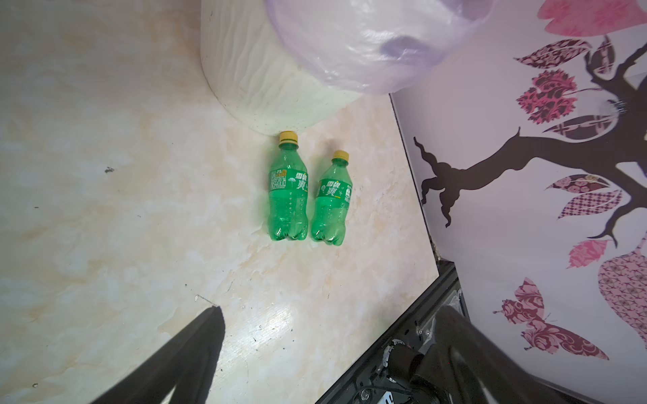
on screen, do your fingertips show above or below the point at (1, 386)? above
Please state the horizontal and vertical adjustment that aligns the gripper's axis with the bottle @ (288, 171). 5.3 centimeters left, 3.7 centimeters down
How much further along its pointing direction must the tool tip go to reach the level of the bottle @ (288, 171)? 25.3 centimeters
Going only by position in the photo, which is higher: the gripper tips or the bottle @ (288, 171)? the bottle @ (288, 171)
